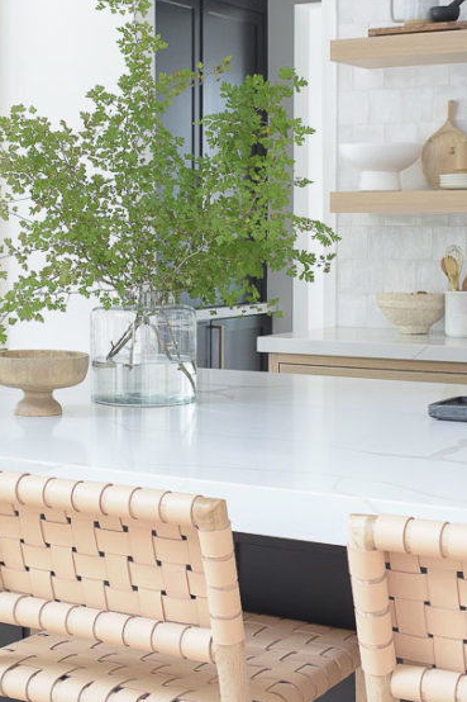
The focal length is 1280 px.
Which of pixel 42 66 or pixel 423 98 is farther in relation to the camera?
pixel 42 66

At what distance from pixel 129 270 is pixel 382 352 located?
1.72 metres

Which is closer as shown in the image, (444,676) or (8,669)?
(444,676)

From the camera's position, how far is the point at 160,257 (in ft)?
8.17

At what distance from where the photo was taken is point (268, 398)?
263 centimetres

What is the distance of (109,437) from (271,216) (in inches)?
25.2

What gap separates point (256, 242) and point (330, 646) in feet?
3.01

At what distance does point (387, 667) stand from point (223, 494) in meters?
0.36

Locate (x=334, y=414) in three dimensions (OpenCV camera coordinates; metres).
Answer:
(0.19, 0.12, 2.40)

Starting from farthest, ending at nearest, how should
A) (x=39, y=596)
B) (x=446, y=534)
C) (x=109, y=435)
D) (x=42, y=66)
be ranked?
(x=42, y=66) → (x=109, y=435) → (x=39, y=596) → (x=446, y=534)

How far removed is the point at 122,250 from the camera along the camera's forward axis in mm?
2453

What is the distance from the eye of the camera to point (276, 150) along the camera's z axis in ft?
8.07

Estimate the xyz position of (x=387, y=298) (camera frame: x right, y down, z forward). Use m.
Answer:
(0.52, -0.18, 4.34)

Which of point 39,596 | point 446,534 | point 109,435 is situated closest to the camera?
point 446,534

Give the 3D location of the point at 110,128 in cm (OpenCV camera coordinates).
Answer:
(-24, -43, 246)

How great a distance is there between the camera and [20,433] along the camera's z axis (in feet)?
7.17

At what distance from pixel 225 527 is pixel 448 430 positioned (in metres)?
0.76

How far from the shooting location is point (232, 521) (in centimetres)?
179

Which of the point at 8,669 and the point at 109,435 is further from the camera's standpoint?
the point at 109,435

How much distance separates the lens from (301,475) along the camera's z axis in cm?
182

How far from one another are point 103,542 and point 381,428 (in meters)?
0.71

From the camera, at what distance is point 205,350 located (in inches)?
230

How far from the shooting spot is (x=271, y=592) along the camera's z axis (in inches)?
83.0
